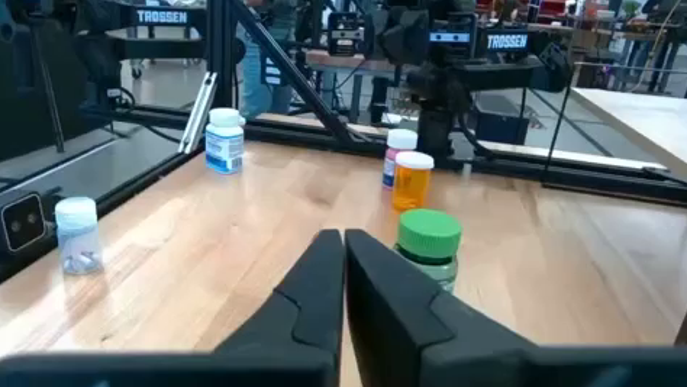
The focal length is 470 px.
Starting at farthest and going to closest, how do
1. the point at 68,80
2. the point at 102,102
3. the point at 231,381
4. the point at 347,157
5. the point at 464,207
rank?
the point at 68,80
the point at 102,102
the point at 347,157
the point at 464,207
the point at 231,381

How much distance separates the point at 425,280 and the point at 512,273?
1.401ft

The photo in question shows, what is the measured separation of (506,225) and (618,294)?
0.481ft

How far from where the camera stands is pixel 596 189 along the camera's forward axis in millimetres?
714

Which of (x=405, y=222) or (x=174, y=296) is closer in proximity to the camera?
(x=405, y=222)

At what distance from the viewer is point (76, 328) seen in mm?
336

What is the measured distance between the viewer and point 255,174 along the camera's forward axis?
0.660m

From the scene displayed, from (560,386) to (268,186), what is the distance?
60.1cm

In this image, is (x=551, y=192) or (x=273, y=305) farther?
(x=551, y=192)

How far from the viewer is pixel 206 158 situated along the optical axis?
2.199 feet

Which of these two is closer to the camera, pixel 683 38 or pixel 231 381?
pixel 231 381

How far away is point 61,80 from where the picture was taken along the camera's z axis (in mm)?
2794

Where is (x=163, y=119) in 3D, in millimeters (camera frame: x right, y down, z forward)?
(-334, -137, 832)

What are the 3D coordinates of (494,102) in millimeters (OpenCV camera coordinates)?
(711, -435, 2250)

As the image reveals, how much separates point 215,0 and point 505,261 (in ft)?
1.882

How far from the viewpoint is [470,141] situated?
2.506ft

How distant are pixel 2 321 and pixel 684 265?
0.642 m

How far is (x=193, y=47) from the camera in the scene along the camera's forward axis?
776 millimetres

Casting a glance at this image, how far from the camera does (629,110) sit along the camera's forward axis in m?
0.510

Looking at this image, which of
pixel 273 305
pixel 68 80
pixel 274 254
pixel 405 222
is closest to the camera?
pixel 273 305

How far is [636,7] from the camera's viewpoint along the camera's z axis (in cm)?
336.5

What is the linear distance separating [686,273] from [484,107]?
1780 millimetres

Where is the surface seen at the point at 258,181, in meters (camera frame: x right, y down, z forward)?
(-0.117, -0.016, 0.632)
